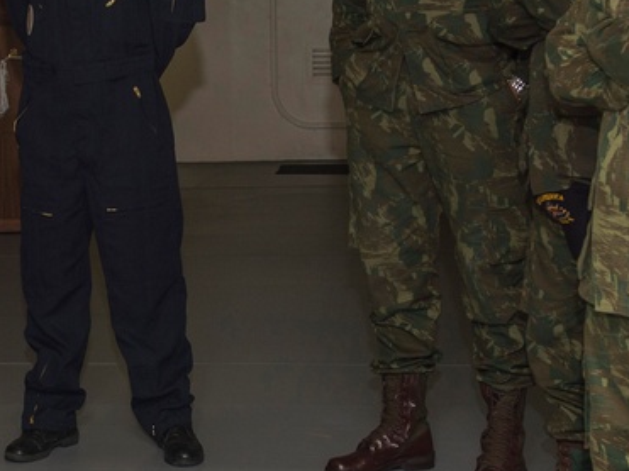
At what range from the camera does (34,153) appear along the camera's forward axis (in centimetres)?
427

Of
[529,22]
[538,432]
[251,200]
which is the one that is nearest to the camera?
[529,22]

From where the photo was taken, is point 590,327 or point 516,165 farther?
point 516,165

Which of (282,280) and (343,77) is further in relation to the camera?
(282,280)

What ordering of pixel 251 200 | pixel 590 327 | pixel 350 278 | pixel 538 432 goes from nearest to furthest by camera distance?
pixel 590 327, pixel 538 432, pixel 350 278, pixel 251 200

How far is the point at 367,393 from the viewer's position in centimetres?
495

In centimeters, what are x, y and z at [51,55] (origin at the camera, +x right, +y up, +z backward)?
(-69, 48, -419)

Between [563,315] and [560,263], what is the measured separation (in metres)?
0.12

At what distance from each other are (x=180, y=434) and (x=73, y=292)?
496 millimetres

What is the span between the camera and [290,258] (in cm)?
698

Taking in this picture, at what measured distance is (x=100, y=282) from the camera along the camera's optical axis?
6.41 meters

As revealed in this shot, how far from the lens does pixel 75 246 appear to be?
14.3 ft

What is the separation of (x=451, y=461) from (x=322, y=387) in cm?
80

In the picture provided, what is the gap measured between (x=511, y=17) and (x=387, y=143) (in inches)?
17.6

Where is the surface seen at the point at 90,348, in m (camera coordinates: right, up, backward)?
(-0.77, -0.39, -5.48)

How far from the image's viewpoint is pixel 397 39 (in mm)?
3957

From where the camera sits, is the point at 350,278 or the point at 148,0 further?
the point at 350,278

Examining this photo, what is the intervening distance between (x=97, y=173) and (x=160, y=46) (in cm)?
38

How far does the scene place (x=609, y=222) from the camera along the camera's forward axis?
9.32ft

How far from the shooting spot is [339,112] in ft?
31.2

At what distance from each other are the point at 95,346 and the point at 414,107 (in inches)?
78.9

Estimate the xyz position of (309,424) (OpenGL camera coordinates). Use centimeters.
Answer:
(-2, -55, -464)

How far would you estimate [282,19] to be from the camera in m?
9.58
